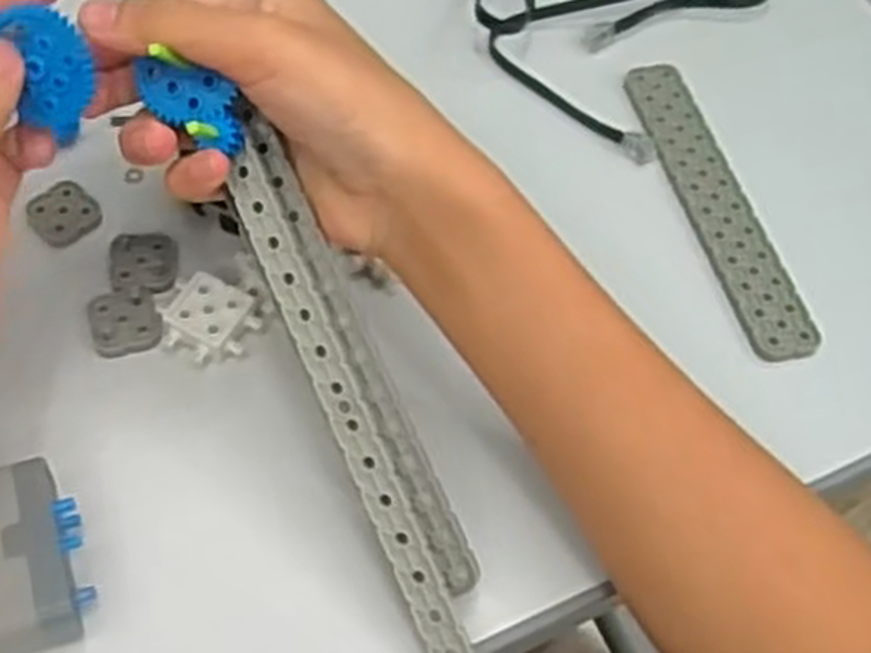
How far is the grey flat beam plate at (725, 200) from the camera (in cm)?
46.3
